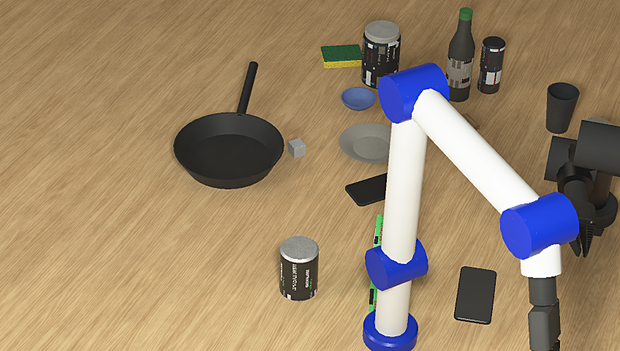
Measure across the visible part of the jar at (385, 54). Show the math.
Physical size ≈ 8.7 cm
Endpoints: (362, 53), (399, 55)
Size in pixels = √((399 - 362)² + (55 - 53)²) = 37 px
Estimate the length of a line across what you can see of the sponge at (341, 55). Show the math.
Physical size ≈ 9.8 cm
Endpoints: (321, 57), (361, 55)
Size in pixels = √((361 - 321)² + (57 - 55)²) = 40 px
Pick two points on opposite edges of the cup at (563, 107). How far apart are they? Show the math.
Physical size ≈ 6.1 cm
Endpoints: (546, 107), (574, 108)
Size in pixels = √((574 - 546)² + (108 - 107)²) = 28 px
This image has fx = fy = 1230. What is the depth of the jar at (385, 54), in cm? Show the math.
Depth = focal length × physical size / size in pixels = 1230 × 8.7 / 37 = 289.2 cm
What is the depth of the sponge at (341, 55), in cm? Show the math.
Depth = focal length × physical size / size in pixels = 1230 × 9.8 / 40 = 301.4 cm
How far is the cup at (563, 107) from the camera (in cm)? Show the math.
Depth = focal length × physical size / size in pixels = 1230 × 6.1 / 28 = 268.0 cm
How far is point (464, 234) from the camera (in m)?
2.532
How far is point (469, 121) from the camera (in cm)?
281.3
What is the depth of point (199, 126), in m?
2.746
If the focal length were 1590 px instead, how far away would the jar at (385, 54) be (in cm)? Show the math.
Depth = focal length × physical size / size in pixels = 1590 × 8.7 / 37 = 373.9 cm
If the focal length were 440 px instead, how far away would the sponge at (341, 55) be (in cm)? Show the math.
Depth = focal length × physical size / size in pixels = 440 × 9.8 / 40 = 107.8 cm
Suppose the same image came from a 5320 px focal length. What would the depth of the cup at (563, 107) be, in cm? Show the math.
Depth = focal length × physical size / size in pixels = 5320 × 6.1 / 28 = 1159.0 cm
